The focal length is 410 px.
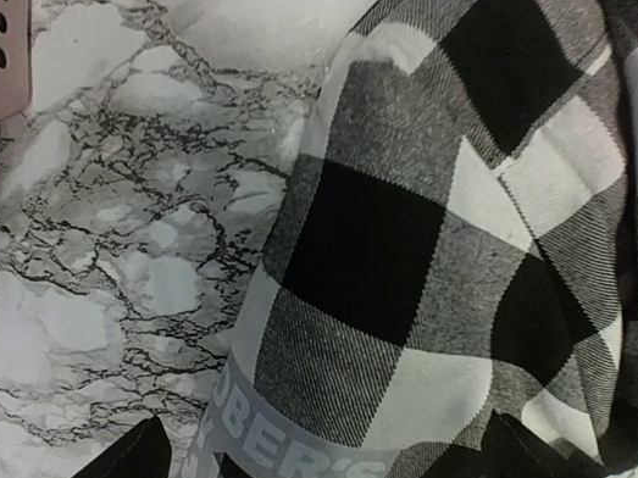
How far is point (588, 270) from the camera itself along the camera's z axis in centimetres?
11.1

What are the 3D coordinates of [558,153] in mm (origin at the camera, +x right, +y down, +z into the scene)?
(72, -25, 107)

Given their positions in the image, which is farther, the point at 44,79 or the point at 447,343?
the point at 44,79

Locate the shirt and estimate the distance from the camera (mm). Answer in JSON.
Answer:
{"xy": [437, 237], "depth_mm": 99}

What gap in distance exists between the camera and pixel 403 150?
96 millimetres

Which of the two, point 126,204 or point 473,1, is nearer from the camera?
point 473,1

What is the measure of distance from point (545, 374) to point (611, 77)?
10.1cm

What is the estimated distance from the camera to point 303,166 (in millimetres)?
117

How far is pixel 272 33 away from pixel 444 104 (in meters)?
0.07

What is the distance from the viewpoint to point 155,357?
139 millimetres

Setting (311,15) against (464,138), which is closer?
(464,138)

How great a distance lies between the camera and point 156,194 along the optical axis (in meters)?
0.14

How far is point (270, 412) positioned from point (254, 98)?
0.331ft

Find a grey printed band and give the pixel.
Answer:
(289, 462)

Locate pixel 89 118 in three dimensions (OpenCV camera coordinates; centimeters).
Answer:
(-8.5, -4.4, 13.1)

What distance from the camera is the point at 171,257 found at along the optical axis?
13.7 centimetres

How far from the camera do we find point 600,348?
113mm

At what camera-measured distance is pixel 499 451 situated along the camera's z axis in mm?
83

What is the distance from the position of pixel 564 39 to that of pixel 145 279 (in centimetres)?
15.8
